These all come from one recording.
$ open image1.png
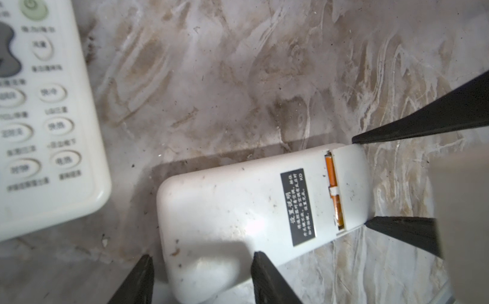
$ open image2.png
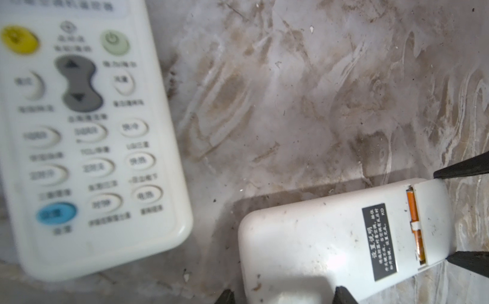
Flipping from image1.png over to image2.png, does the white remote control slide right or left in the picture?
Right.
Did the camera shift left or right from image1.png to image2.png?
Left.
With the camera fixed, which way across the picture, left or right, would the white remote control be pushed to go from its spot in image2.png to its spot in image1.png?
Left.
